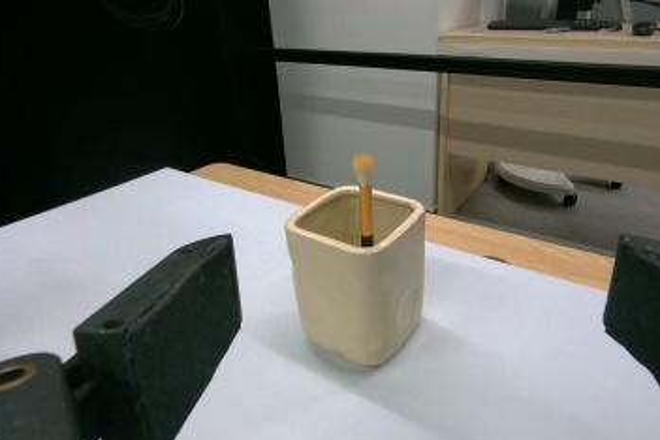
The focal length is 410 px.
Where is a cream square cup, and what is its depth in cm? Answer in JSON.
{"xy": [360, 284], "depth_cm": 25.5}
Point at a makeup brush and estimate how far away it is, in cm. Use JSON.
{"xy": [363, 160], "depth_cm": 21.6}
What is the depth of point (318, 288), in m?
0.279
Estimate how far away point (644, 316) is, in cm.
7.9
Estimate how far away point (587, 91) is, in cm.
121.0
